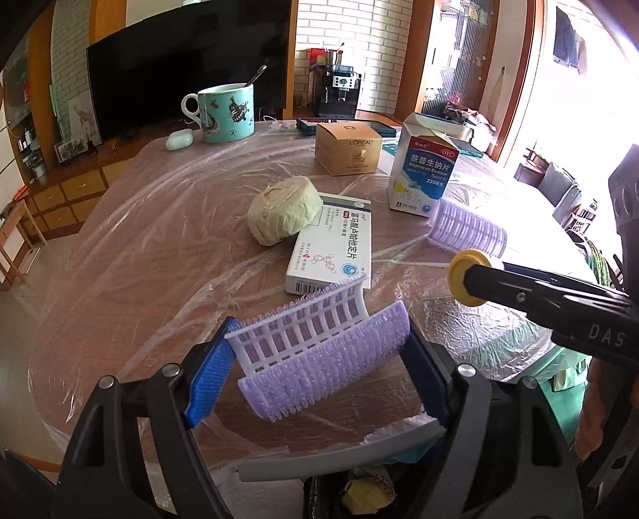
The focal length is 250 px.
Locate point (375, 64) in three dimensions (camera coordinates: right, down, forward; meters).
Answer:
(0.414, -1.386, 1.290)

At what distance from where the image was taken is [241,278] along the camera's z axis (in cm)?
15.6

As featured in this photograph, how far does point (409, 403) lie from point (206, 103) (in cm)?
38.3

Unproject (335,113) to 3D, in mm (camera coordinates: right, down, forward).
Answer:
(102, -822, 1203)

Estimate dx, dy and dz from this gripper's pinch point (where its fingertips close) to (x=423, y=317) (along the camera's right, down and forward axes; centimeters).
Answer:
(6.9, 0.2, 1.6)

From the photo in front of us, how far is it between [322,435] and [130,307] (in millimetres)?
143

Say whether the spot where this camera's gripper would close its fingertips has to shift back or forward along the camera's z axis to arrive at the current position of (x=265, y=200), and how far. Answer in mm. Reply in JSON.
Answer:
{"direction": "forward", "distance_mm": 35}

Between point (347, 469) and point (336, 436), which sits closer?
point (347, 469)

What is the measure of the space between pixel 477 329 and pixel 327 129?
23.3cm

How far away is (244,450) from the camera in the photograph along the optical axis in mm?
88

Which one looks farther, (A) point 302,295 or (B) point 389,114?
(B) point 389,114

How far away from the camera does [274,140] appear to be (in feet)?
1.029

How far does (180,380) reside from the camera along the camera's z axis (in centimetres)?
6.5

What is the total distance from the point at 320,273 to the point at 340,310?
37 millimetres

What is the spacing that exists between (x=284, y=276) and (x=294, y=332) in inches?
2.50

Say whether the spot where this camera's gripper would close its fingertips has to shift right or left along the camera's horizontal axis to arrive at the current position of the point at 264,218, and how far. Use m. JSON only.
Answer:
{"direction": "left", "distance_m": 0.034}

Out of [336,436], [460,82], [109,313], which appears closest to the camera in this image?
[336,436]

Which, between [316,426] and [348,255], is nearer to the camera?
[316,426]

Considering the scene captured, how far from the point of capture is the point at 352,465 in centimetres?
7.4

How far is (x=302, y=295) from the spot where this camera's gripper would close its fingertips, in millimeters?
25

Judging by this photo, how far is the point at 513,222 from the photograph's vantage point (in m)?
0.240

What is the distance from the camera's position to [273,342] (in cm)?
9.8

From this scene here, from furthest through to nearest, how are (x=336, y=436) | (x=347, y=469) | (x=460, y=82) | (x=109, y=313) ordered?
(x=460, y=82) → (x=109, y=313) → (x=336, y=436) → (x=347, y=469)

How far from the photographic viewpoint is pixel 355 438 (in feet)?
0.316

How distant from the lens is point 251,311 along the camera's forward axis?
14.0 centimetres

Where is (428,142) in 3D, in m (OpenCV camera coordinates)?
(0.089, -0.094, 0.166)

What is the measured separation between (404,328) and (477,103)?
2070 millimetres
